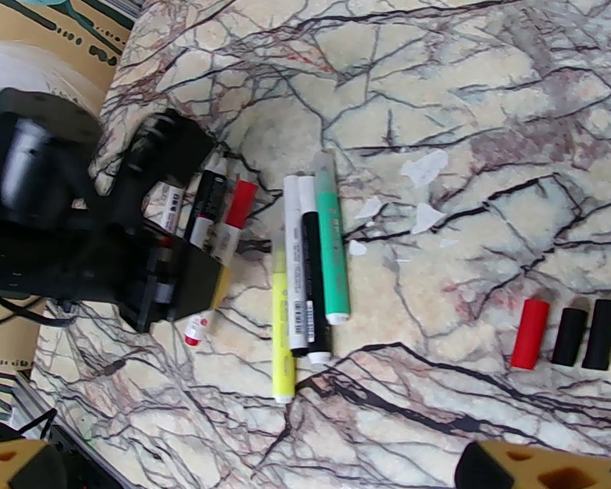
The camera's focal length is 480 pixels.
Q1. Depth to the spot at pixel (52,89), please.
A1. About 724 millimetres.

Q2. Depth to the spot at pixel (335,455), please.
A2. About 306 millimetres.

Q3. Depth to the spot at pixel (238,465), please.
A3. About 354 millimetres.

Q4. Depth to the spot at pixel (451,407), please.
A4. About 266 millimetres.

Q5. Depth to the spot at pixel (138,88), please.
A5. About 654 millimetres.

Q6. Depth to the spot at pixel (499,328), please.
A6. About 262 millimetres.

